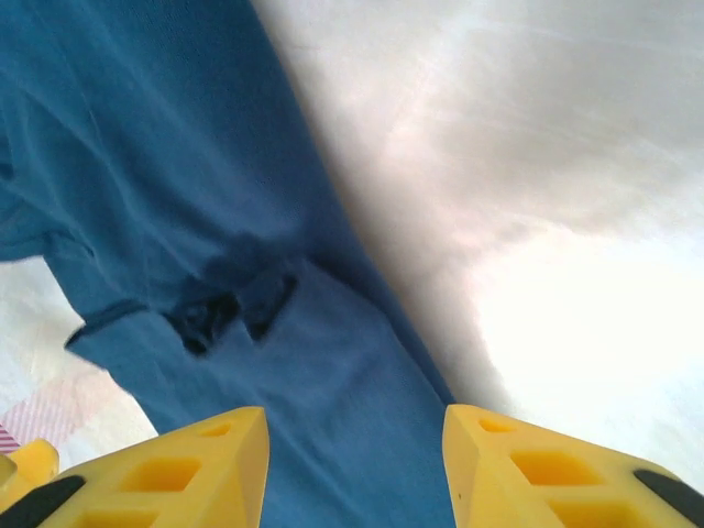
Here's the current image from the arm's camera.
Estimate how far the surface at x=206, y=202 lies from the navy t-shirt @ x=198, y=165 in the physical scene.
The distance is about 0.5 inches.
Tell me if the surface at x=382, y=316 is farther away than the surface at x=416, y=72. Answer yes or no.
Yes
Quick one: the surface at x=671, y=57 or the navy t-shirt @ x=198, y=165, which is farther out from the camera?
It's the navy t-shirt @ x=198, y=165.
